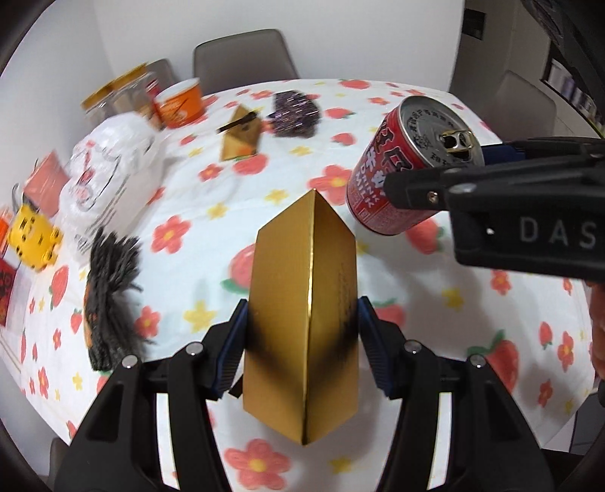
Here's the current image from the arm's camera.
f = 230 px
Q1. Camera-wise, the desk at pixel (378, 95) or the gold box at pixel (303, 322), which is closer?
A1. gold box

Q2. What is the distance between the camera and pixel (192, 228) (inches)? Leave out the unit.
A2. 9.7

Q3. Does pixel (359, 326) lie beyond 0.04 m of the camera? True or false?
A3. true

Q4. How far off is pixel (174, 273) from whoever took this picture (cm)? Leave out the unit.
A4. 21.7

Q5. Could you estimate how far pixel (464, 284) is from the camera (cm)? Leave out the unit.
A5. 19.1

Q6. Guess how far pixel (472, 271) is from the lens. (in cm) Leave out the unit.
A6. 19.6

